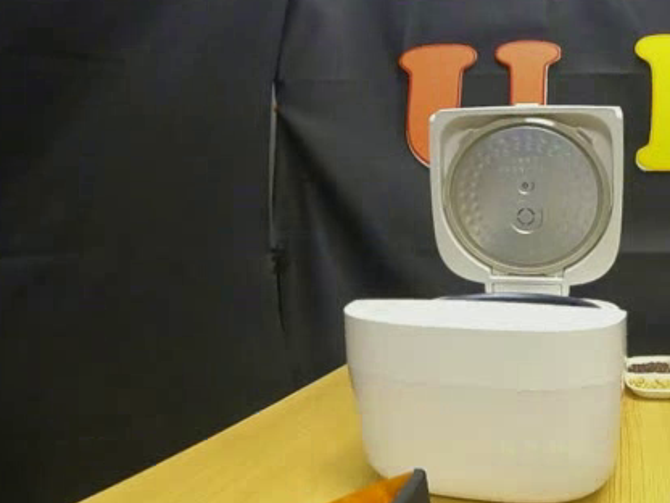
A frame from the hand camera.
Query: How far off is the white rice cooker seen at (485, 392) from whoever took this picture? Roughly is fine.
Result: ~36 centimetres
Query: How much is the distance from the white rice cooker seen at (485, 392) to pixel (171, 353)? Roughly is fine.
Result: ~73 centimetres
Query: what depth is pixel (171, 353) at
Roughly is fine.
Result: ~94 centimetres
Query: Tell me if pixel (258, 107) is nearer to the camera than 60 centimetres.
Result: No
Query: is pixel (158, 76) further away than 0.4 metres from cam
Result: Yes
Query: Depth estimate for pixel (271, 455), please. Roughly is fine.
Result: ~54 centimetres
